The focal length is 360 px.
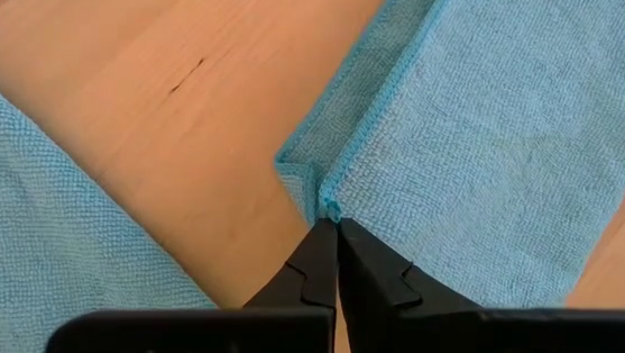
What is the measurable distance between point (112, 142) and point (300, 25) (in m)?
0.10

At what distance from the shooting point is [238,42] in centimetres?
16.3

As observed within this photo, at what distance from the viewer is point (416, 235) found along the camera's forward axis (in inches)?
6.57

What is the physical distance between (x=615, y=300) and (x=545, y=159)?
84 millimetres

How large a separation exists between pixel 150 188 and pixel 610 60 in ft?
0.76

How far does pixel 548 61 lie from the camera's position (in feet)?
0.60

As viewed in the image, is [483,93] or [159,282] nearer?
[159,282]

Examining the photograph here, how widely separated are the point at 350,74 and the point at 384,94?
0.02 m

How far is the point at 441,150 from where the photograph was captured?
6.70 inches

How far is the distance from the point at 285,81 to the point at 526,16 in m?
0.12

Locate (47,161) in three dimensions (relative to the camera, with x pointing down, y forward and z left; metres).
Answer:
(-0.006, 0.138, 0.105)

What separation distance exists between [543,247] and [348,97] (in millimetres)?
121

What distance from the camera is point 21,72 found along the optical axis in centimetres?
14.6

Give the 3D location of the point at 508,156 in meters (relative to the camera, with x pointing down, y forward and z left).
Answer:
(-0.009, 0.177, -0.094)

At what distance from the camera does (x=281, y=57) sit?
6.54 inches

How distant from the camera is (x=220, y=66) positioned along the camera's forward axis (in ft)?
0.53

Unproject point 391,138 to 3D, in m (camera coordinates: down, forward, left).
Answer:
(-0.017, 0.166, -0.035)

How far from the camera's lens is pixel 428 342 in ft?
0.15

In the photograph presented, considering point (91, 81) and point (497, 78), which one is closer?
point (91, 81)

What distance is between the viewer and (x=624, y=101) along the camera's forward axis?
188mm

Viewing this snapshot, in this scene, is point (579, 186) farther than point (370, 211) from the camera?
Yes
